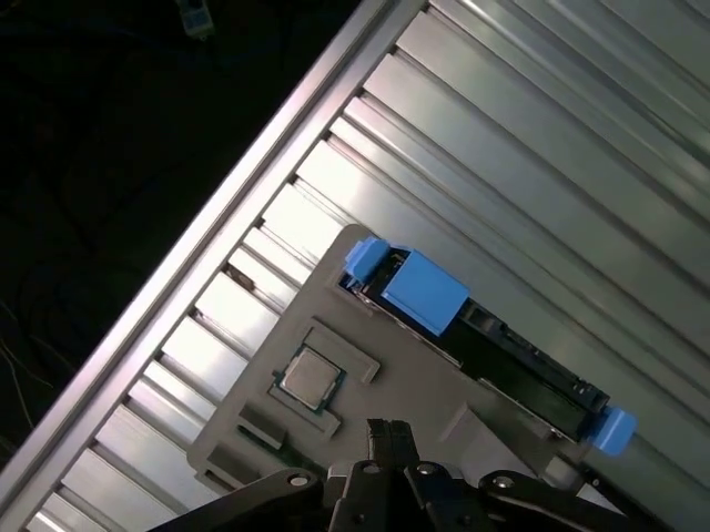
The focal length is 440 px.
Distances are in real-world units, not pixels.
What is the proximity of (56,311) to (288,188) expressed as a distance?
3.589ft

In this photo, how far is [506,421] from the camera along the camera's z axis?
0.313 meters

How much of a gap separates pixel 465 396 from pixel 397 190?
0.156 meters

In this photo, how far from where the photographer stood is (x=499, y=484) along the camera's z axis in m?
0.105

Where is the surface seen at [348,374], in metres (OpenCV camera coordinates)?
(-0.004, 0.072, 0.308)

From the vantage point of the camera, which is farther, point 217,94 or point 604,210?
point 217,94

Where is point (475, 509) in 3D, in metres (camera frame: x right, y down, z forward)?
(0.025, 0.049, 0.090)

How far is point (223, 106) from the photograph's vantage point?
3.656 ft

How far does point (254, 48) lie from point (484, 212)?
102.3cm

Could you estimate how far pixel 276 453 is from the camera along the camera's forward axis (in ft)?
0.963

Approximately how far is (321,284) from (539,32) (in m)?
0.246

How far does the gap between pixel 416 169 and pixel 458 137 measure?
3.9 cm

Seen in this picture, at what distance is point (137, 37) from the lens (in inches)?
41.73

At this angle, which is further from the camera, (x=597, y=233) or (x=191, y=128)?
(x=191, y=128)

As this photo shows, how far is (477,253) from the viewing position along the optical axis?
1.053 ft

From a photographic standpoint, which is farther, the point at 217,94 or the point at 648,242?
the point at 217,94

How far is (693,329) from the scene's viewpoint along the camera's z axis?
1.063 ft

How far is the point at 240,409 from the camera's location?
0.306 meters

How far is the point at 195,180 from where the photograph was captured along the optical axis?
111.3 cm

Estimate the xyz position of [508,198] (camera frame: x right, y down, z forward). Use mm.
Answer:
(113, -53, 321)

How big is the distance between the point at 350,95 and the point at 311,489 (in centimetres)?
28.1
